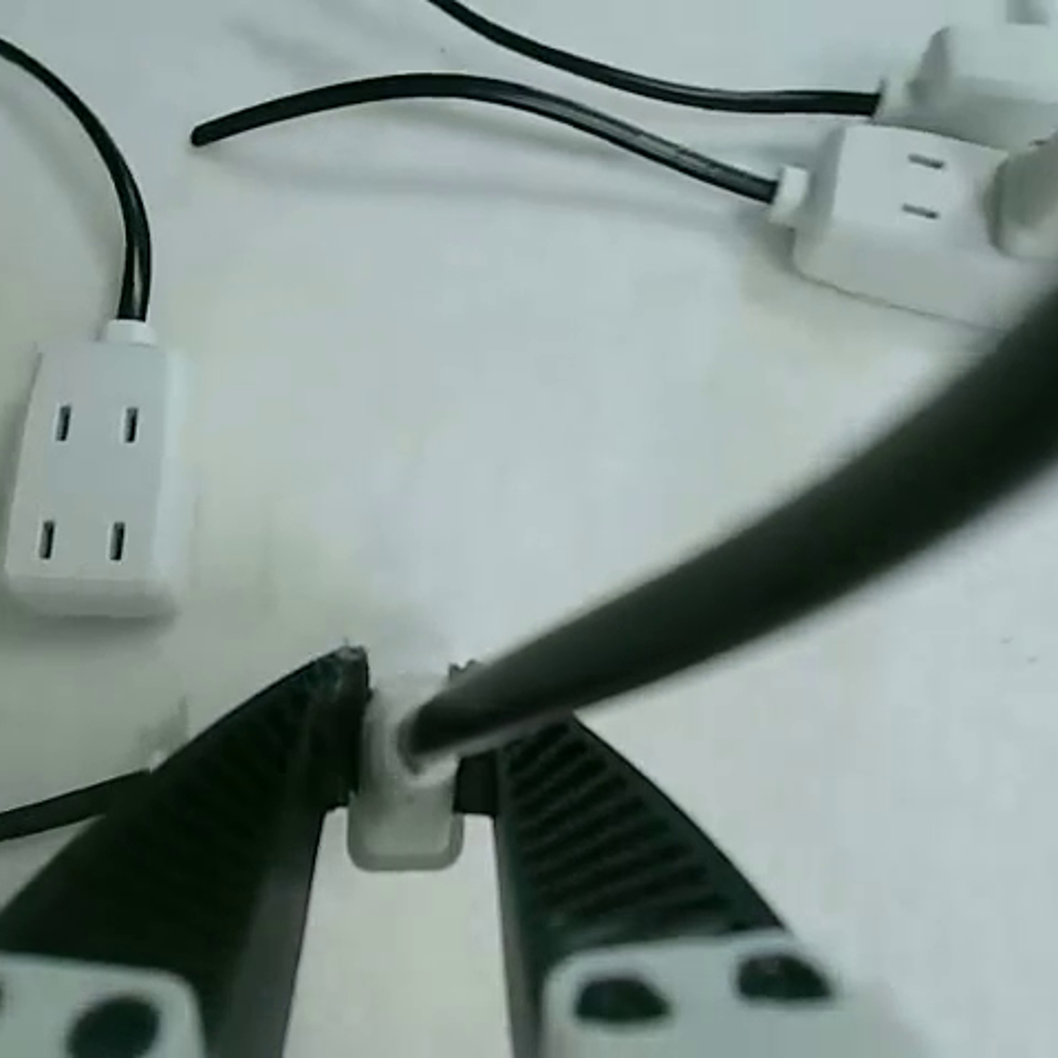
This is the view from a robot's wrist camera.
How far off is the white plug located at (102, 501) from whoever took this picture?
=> 17.0 centimetres
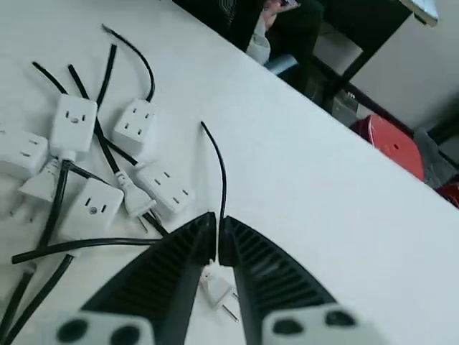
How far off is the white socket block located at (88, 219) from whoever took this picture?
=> 22.7 centimetres
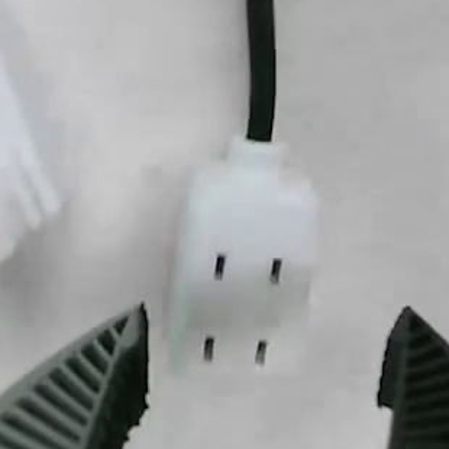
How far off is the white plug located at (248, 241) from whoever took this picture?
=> 14.5 centimetres
